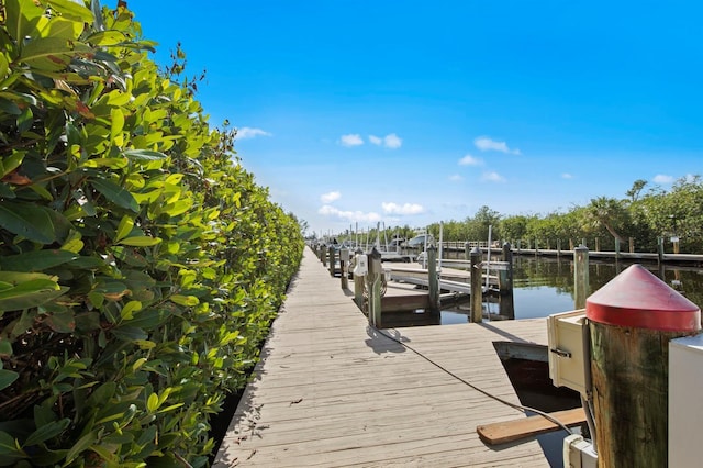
Who's closer to the camera, the dock post near (x=375, y=287) or the red piling cap near (x=643, y=303)? Return JSON. Answer: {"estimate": "red piling cap"}
The red piling cap near (x=643, y=303) — real length in metres? Return JSON. Answer: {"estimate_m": 0.30}
How long is the dock post near (x=375, y=287) in reality in metres? Return JSON. Answer: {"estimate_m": 0.87}
